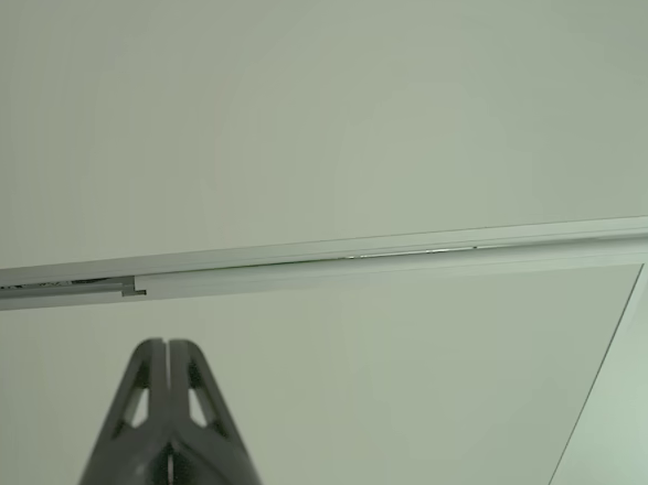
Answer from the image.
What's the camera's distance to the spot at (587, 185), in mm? 894
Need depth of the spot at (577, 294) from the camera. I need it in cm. 98.5
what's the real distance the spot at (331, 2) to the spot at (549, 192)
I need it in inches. 16.6
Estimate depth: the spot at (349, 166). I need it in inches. 30.1
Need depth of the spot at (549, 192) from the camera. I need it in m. 0.878
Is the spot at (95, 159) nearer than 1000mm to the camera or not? Yes
